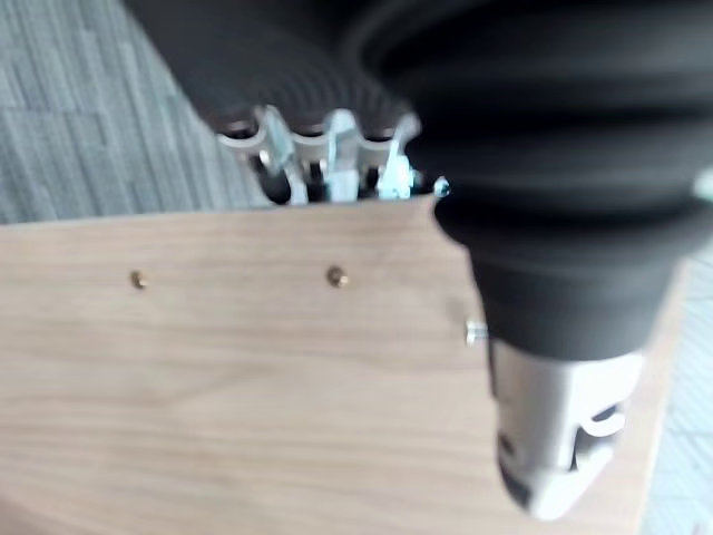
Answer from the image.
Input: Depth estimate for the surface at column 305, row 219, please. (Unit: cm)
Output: 14.5 cm
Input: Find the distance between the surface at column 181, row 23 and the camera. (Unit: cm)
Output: 4.8 cm
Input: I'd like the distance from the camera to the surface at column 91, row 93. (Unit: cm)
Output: 75.8 cm
